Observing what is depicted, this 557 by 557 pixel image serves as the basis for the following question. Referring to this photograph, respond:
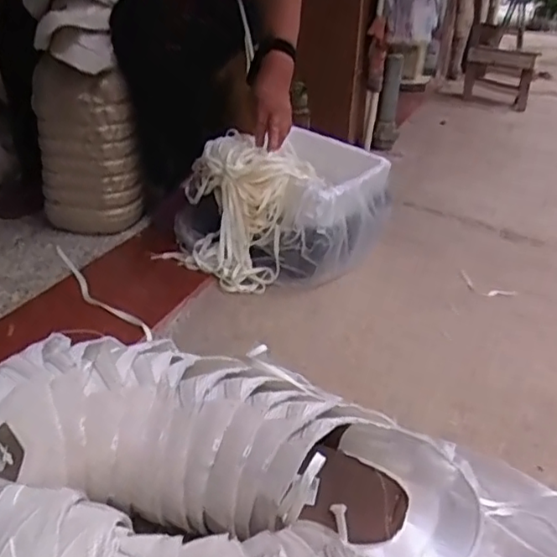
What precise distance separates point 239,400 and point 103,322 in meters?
0.362

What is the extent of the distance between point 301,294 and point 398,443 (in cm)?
45.7

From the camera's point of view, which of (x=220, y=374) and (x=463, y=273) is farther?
(x=463, y=273)

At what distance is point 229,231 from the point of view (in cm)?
102.8

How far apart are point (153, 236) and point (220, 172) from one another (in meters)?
0.183

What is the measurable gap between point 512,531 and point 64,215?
0.898m

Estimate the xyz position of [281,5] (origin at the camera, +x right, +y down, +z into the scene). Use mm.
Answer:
(5, -456, 1044)

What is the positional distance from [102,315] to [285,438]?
0.432 meters

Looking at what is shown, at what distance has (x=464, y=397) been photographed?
878 mm

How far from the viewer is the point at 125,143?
107.7 cm

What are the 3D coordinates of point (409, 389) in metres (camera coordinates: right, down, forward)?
(0.184, 0.156, 0.863)

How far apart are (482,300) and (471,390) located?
0.311m

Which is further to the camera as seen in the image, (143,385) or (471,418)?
(471,418)

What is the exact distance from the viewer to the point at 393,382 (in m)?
0.867

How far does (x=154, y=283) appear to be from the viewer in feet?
3.363

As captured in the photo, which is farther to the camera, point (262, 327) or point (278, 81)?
point (278, 81)

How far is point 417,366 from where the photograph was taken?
90.7 cm

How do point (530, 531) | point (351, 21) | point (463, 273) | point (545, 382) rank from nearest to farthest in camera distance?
point (530, 531)
point (545, 382)
point (463, 273)
point (351, 21)

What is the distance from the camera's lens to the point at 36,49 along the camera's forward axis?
3.289 feet

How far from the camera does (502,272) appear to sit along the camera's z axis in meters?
1.237

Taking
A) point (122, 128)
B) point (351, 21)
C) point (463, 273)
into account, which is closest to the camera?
point (122, 128)

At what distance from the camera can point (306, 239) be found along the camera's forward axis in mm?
1006

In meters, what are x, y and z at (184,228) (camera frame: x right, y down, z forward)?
(-0.168, -0.089, 1.097)
